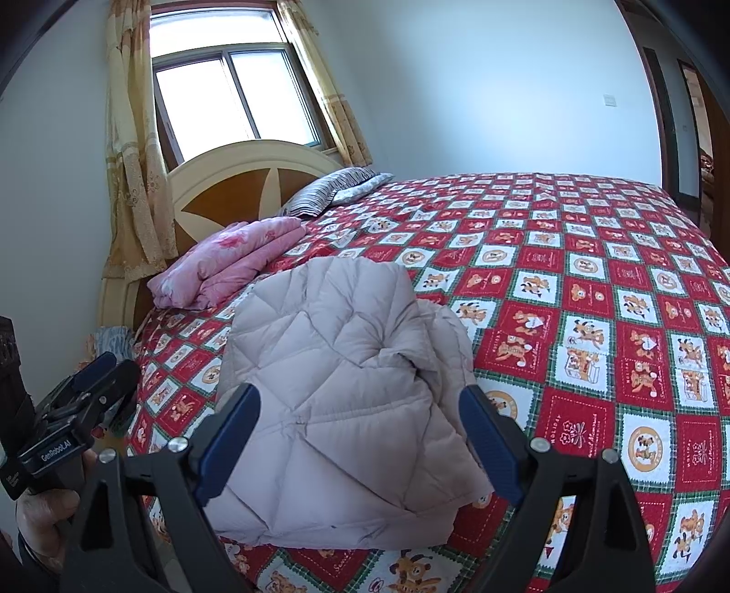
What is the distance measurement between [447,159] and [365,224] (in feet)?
5.246

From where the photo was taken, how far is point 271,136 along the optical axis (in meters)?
1.530

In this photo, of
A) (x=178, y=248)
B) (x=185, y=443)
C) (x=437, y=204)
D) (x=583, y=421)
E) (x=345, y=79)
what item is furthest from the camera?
(x=345, y=79)

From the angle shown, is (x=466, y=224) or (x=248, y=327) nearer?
(x=248, y=327)

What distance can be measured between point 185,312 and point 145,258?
404 millimetres

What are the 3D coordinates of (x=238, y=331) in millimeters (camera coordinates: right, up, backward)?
(-160, -27, -355)

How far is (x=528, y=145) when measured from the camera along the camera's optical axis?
5.049 feet

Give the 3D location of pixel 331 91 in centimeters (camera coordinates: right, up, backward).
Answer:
(-17.7, 155.5, -151.9)

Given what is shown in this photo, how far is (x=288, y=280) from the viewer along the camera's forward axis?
0.381 meters

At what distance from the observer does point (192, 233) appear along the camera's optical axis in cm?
114.9

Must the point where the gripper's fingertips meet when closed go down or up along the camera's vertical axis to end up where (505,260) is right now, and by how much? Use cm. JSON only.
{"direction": "up", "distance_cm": 13.7}

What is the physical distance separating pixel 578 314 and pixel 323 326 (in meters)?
0.365

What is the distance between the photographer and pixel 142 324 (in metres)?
0.905

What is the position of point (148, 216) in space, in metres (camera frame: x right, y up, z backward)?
(-0.872, 0.396, -0.878)

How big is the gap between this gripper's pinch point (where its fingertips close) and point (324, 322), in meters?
0.189

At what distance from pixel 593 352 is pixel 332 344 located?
0.330 m

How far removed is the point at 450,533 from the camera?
169mm

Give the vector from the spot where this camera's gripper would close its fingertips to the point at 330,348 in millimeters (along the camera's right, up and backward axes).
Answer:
(-29, -1, -156)

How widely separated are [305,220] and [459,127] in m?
1.538

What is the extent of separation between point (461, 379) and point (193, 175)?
143.1 centimetres

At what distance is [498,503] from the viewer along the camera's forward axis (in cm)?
18.2

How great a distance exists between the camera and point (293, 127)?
64.91 inches

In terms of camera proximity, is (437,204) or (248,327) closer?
(248,327)

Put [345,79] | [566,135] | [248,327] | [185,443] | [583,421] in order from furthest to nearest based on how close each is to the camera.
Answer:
[345,79]
[566,135]
[248,327]
[583,421]
[185,443]

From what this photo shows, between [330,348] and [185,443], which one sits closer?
[185,443]

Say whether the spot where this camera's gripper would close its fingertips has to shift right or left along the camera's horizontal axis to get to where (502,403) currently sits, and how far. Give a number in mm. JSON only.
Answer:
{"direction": "right", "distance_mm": 160}

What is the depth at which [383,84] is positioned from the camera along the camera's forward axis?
5.902 feet
